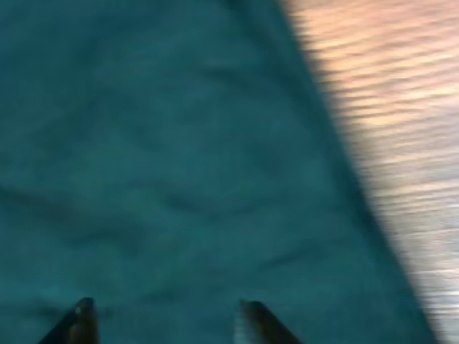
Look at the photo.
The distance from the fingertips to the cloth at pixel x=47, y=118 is 134 mm.
